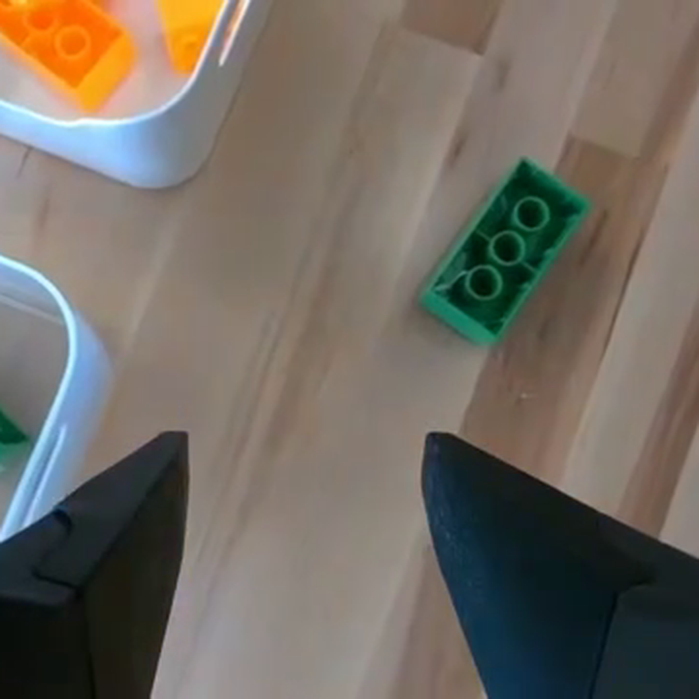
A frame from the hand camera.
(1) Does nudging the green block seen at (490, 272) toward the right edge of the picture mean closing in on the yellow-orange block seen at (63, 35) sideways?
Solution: no
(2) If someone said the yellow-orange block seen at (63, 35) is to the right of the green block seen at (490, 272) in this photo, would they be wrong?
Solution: yes
